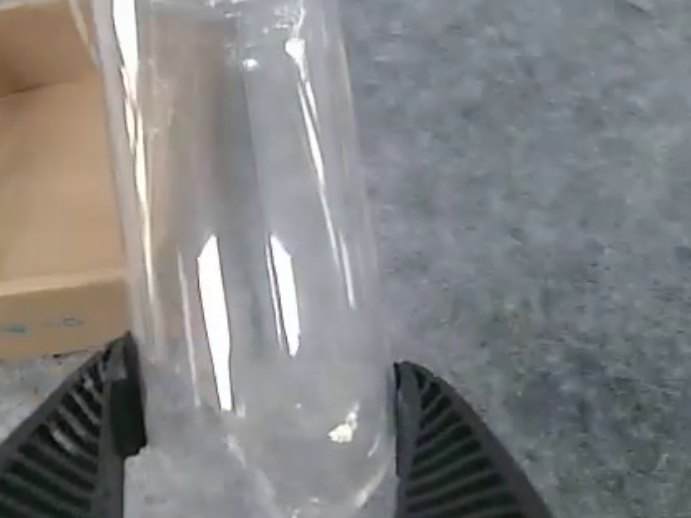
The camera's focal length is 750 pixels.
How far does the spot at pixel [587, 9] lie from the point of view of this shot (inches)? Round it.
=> I'd estimate 13 inches.
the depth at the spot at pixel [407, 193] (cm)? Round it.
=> 30 centimetres or so.
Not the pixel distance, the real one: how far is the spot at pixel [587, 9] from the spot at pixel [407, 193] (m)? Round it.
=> Close to 0.11 metres.
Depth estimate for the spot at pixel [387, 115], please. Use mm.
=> 320 millimetres.
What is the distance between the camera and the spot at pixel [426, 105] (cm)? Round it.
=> Its depth is about 32 centimetres.
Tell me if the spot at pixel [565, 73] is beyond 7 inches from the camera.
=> Yep
